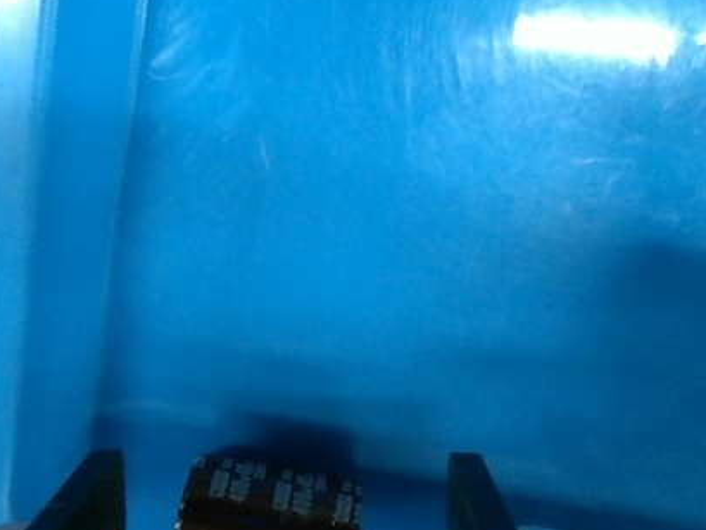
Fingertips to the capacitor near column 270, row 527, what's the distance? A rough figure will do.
0.01 meters
